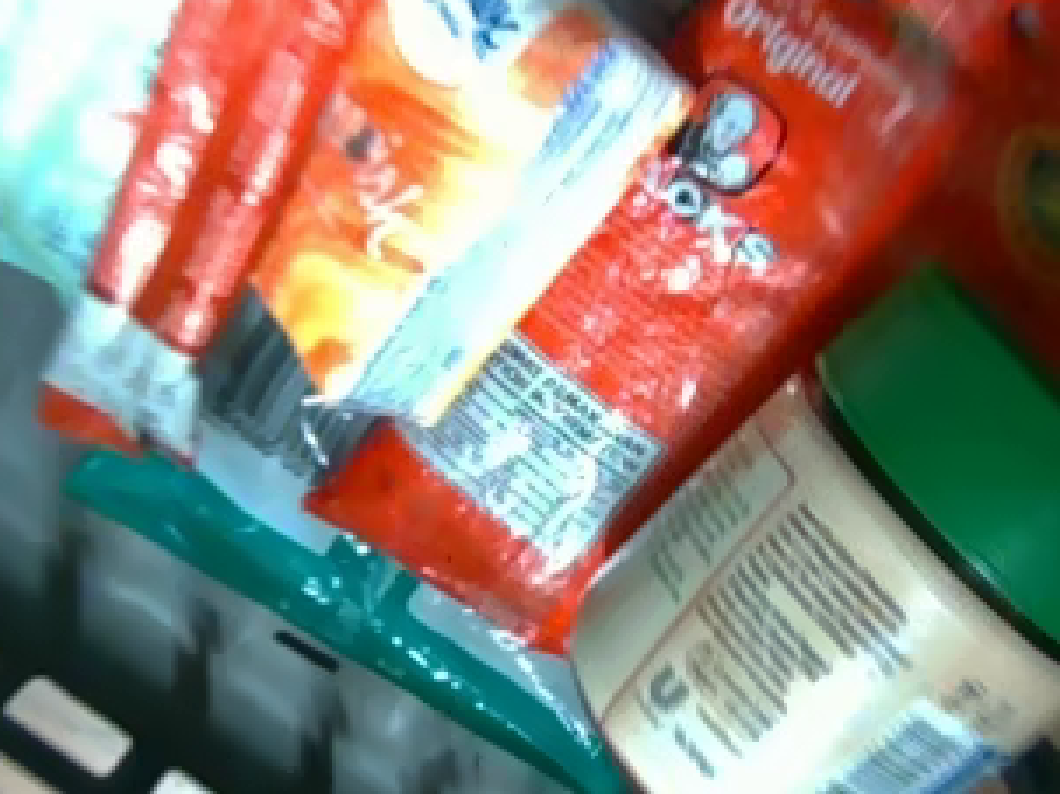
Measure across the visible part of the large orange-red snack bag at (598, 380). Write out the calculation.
Physical span ~ 12.8 cm
Edge pixels: (440, 586), (882, 12)
Span in the image = sqrt((882 - 440)**2 + (586 - 12)**2) = 724 px
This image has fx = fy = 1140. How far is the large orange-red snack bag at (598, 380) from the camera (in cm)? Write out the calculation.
Distance = focal length * physical span / span in the image = 1140 * 12.8 / 724 = 20.2 cm
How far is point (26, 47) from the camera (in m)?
0.192
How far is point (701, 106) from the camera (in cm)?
18.2
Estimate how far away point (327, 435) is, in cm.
22.4
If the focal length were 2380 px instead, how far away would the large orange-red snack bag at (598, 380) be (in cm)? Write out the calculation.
Distance = focal length * physical span / span in the image = 2380 * 12.8 / 724 = 42.1 cm
